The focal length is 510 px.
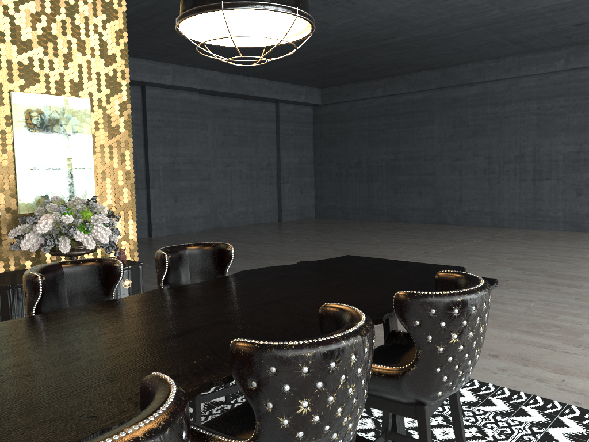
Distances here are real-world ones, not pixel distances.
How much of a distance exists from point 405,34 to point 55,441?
10.6 meters

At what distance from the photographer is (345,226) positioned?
14658 millimetres

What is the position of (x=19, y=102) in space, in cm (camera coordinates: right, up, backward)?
(-243, 100, -451)

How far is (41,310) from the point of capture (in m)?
2.45

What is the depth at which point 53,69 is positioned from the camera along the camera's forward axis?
15.6ft

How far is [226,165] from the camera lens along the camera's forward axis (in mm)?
14983

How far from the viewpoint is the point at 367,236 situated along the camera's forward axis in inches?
483

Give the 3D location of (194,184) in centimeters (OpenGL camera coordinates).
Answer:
(-273, 86, -1397)

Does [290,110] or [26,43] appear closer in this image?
[26,43]

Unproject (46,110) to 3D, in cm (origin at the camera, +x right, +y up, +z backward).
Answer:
(-227, 97, -468)

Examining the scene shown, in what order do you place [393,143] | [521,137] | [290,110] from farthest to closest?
[290,110], [393,143], [521,137]

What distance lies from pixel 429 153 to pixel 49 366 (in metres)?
14.0

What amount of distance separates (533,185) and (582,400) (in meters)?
10.5

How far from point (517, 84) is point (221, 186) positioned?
837 cm

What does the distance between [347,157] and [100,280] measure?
47.0 ft

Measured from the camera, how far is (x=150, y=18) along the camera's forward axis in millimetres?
9043

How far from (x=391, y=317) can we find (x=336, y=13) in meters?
7.62

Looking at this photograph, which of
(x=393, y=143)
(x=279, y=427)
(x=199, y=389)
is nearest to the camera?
(x=279, y=427)

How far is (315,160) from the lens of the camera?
17.5m

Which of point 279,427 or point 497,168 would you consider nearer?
point 279,427

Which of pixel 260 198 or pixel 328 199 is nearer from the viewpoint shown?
pixel 260 198

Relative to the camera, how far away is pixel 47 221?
4187 mm

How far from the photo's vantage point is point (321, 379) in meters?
1.30
